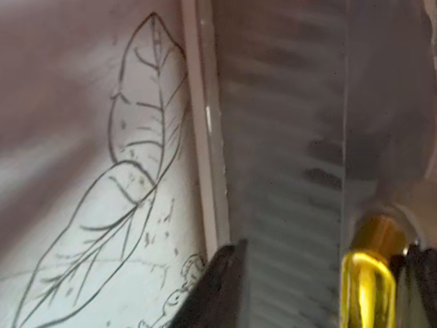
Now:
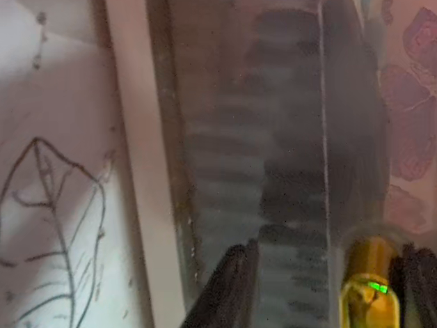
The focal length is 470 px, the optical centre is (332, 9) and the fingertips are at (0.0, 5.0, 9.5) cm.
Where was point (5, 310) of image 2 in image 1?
[119, 134]
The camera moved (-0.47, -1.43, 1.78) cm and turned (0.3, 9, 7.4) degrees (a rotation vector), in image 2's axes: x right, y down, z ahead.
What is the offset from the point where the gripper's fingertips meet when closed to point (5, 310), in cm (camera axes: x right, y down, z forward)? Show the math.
In image 1: (119, 134)
Lens distortion: small
Without the rotation = (119, 134) rotated by (-0.3, -9, -7.4) degrees = (43, 182)
Shift in y = 182 - 310 = -128 px
Pixels from centre = 182 - 9 = 173 px
Depth = (focal length · move down - pixels from centre · move ahead) / shift = (470 · (-1.43) - 173 · 1.78) / (-128) = (-672.1 - 307.94) / (-128) = -980.04 / (-128) = 7.7 cm
Right of the camera ≈ -5.3 cm
Down from the camera ≈ 4.6 cm
Offset = (right, down, depth) - fingertips = (-5.3, 4.6, 7.7) - (0.0, 5.0, 9.5) = (-5.3, -0.4, -1.8) cm
Between the fingers? no
